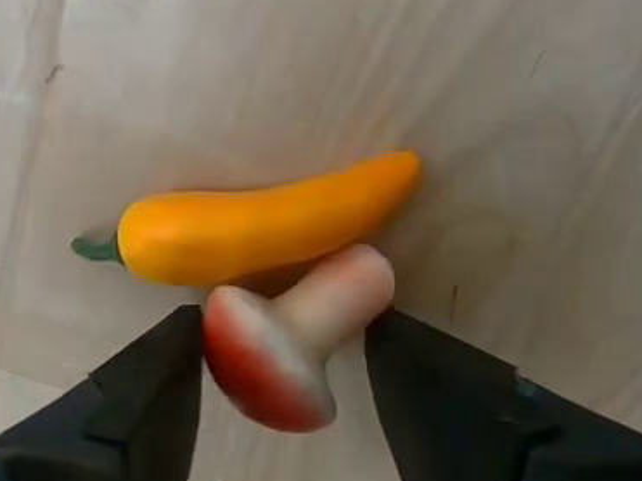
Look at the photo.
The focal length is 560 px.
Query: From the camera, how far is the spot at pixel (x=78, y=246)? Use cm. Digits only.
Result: 10.0
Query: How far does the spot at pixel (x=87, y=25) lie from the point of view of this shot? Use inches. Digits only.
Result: 3.5
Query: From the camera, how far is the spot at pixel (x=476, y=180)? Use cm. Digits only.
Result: 10.2
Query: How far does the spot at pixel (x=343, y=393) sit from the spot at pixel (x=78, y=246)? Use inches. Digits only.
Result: 2.4
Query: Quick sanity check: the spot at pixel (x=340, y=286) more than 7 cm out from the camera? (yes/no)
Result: Yes
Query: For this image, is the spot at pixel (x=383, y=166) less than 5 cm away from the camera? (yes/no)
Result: No
